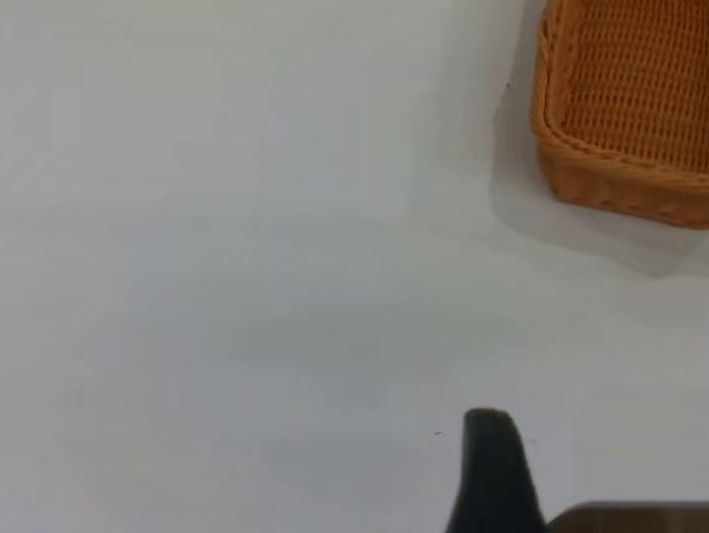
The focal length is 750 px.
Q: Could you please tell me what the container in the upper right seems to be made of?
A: Woven wicker or rattan
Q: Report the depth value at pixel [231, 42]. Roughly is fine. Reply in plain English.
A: Close to 0.63 m.
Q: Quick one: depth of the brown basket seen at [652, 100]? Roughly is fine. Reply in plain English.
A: It's 0.57 m away.
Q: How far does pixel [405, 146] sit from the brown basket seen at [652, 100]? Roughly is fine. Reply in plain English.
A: My estimate is 0.19 m.
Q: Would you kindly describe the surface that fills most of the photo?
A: A plain, smooth white surface
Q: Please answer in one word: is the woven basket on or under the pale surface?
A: On
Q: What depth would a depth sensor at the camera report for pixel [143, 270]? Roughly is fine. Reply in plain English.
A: Maybe 0.53 m.
